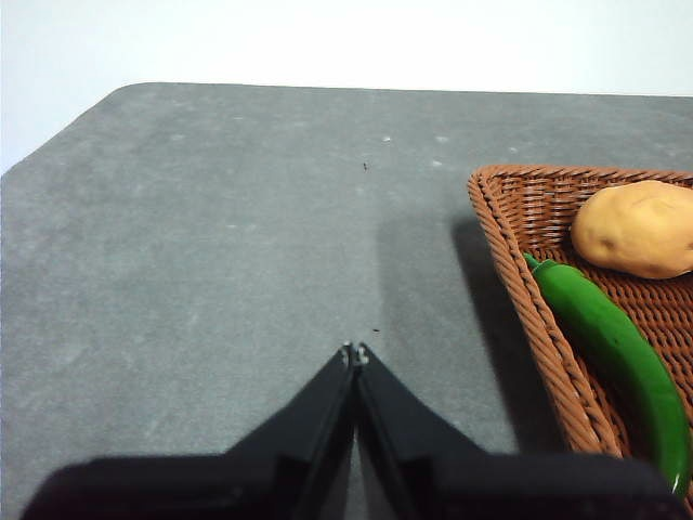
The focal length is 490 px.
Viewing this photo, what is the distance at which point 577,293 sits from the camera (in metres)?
0.28

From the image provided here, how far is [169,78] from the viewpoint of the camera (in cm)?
70.0

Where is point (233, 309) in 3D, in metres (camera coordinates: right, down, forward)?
(-0.078, 0.031, 0.316)

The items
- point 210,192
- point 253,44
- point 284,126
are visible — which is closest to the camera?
point 210,192

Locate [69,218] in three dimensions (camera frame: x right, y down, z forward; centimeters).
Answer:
(-22.9, -3.4, 39.7)

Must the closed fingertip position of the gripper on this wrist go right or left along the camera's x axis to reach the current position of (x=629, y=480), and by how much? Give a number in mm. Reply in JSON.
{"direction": "right", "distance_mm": 30}

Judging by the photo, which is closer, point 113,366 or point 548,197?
point 113,366

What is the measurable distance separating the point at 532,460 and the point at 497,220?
0.835 ft

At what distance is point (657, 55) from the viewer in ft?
2.36

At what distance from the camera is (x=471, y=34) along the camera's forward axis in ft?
2.27

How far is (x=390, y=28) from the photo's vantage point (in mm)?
683

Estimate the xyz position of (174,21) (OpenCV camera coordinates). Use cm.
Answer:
(-23.9, -31.9, 65.9)

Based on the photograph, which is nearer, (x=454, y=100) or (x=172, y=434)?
(x=172, y=434)

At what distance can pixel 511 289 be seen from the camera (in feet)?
0.82

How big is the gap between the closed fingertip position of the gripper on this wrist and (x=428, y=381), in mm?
151

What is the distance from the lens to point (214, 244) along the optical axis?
37.4 cm

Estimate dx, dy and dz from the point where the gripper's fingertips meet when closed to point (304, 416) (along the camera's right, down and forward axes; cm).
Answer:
(-0.9, 0.2, -4.2)

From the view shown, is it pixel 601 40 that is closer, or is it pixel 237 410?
pixel 237 410

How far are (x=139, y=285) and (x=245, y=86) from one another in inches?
18.44

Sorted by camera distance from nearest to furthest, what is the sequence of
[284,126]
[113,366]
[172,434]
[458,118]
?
[172,434] < [113,366] < [284,126] < [458,118]

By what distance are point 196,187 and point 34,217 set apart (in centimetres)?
12.8

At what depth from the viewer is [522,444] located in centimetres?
24.2

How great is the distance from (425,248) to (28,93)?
2.115 feet

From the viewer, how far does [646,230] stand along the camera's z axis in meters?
0.30

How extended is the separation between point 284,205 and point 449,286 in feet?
0.55

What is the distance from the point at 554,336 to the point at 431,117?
0.46 meters

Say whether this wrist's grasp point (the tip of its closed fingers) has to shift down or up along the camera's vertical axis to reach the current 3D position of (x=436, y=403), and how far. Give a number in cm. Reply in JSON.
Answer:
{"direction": "down", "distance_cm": 4.9}
